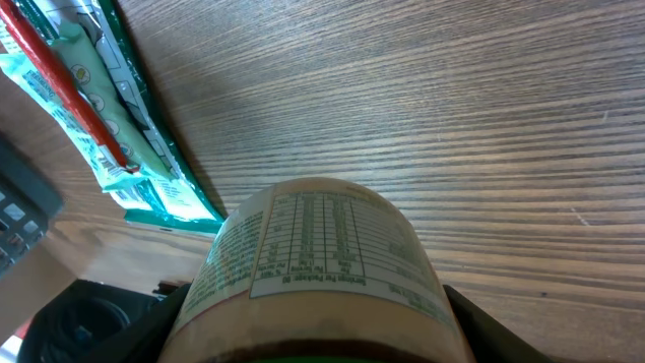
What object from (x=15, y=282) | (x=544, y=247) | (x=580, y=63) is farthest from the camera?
(x=15, y=282)

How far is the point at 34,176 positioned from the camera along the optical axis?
1.458 ft

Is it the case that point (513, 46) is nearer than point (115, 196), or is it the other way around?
point (513, 46)

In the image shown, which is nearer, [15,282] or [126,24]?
[126,24]

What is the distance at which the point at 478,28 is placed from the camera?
0.138 m

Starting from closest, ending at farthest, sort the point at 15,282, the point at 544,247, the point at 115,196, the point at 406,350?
1. the point at 406,350
2. the point at 544,247
3. the point at 115,196
4. the point at 15,282

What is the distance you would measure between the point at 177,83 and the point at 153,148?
0.063 metres

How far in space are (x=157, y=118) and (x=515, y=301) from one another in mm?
296

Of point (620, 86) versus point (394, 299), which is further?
point (620, 86)

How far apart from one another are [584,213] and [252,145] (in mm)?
204

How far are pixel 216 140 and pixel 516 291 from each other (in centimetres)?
24.3

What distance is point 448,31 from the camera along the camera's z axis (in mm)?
143

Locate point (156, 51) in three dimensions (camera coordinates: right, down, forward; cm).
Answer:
(-11.0, -8.6, 21.5)

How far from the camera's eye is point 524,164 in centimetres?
16.8

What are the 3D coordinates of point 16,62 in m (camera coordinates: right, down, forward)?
(-0.213, -0.083, 0.225)

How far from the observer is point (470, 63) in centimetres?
14.8

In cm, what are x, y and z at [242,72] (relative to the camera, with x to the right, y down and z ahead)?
(-4.9, -6.6, 20.0)

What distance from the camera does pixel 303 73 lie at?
18.4 centimetres

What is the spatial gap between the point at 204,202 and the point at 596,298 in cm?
29.8

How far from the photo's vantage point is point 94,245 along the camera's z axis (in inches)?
21.97

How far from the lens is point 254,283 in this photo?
6.4cm

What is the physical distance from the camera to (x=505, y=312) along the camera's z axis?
0.249 m

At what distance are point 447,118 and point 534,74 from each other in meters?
0.041
